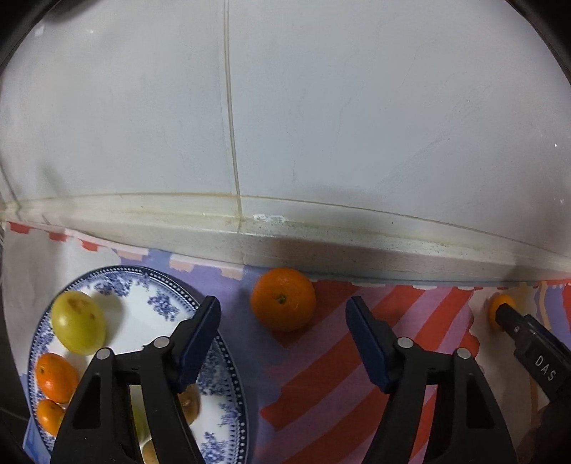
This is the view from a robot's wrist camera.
**Ignore everything else; how wide is the round orange at pixel (282, 300)? (Unit: metres)**
Close to 0.040 m.

**How far is the blue-and-white plate at pixel (143, 305) away from the round orange at pixel (282, 300)? (Unit: metres)**
Straight line: 0.108 m.

